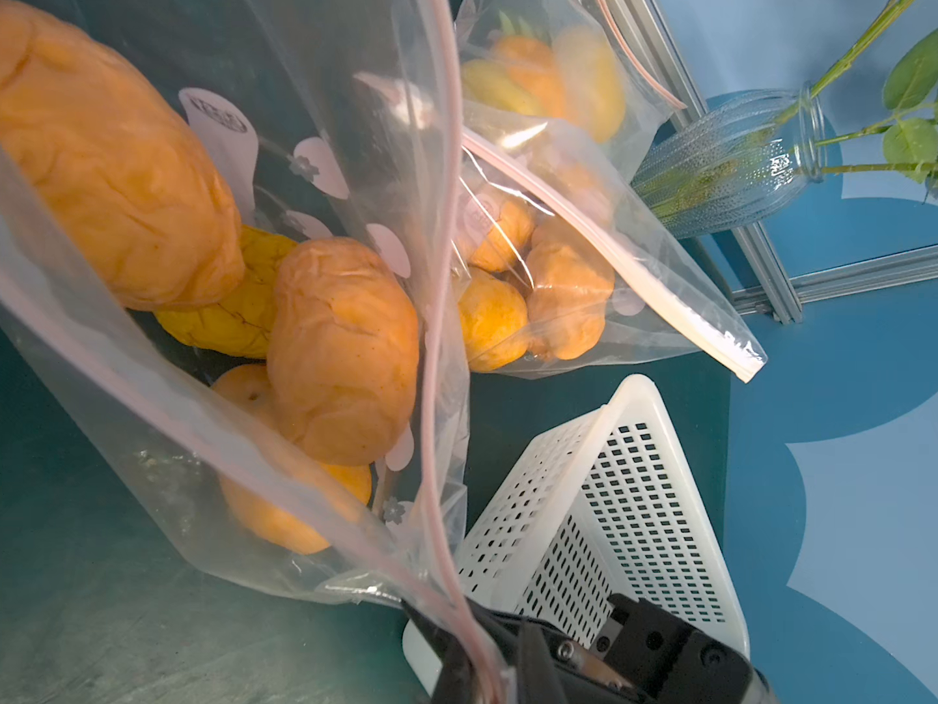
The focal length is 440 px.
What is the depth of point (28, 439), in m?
0.168
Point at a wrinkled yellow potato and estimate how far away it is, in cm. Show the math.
Position in the image: (105, 150)
Edge pixels: (30, 182), (155, 89)
Span in pixels = √((155 - 30)² + (182 - 89)²) = 156 px
Real span ≈ 4.4 cm
Depth = focal length · real span / span in pixels = 440 · 4.4 / 156 = 12.4 cm
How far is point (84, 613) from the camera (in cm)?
17.7
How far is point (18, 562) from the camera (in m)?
0.165
